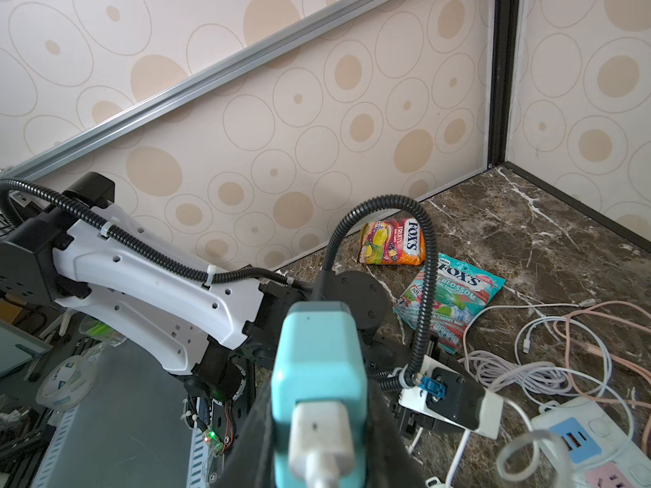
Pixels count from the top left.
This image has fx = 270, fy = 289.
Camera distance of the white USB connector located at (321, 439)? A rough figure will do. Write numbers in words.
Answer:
sixty-one millimetres
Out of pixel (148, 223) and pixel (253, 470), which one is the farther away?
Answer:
pixel (148, 223)
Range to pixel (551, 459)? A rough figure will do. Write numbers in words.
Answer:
three hundred twenty-five millimetres
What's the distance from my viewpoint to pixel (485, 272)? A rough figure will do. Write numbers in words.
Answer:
five hundred three millimetres
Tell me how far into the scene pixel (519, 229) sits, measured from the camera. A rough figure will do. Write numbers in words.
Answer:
five hundred fifty-five millimetres
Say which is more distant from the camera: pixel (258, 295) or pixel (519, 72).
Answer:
pixel (519, 72)
